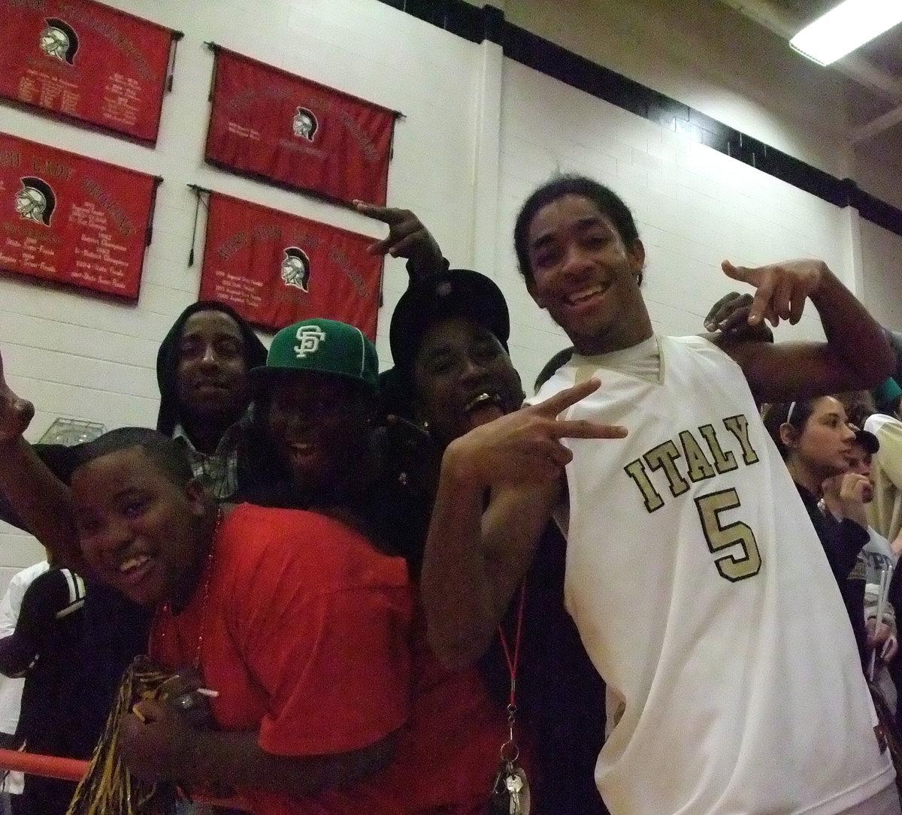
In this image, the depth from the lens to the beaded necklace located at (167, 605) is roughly 1.83 meters.
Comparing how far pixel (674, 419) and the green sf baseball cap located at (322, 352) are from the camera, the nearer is pixel (674, 419).
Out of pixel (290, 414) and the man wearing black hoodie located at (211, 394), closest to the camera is pixel (290, 414).
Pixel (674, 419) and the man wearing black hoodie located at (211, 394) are 1.06 meters apart.
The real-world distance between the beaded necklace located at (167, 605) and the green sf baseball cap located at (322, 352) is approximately 0.52 meters.
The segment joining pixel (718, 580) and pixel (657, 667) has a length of 0.14 meters.
